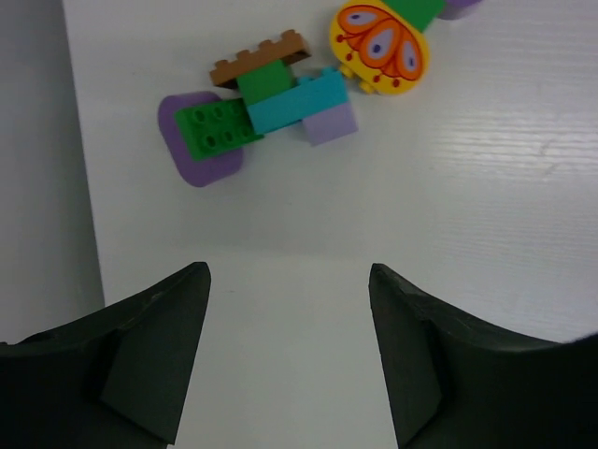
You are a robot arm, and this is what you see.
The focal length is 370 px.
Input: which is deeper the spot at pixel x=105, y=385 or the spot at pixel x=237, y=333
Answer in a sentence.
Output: Ranking the spot at pixel x=105, y=385 and the spot at pixel x=237, y=333 by depth, the farther comes out as the spot at pixel x=237, y=333.
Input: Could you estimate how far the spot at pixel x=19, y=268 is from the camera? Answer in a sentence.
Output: The camera sees the spot at pixel x=19, y=268 at a depth of 345 mm.
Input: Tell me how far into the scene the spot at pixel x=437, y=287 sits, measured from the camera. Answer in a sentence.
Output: The spot at pixel x=437, y=287 sits 277 mm from the camera.
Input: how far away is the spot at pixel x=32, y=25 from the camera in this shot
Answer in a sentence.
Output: The spot at pixel x=32, y=25 lies at roughly 318 mm from the camera.
